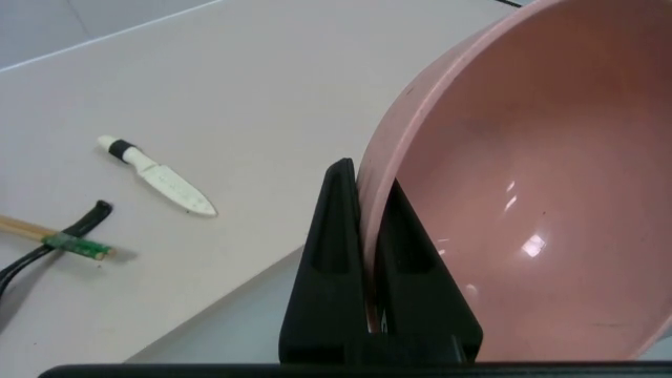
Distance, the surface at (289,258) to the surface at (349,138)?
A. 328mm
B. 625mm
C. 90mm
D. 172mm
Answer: D
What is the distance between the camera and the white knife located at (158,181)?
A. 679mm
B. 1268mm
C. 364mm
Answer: C
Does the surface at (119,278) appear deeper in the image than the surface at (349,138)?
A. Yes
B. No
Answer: B
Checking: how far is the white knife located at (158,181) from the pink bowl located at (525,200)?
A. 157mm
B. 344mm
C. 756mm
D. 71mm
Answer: B
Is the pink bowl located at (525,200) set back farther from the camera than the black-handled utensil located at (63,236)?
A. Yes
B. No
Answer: B
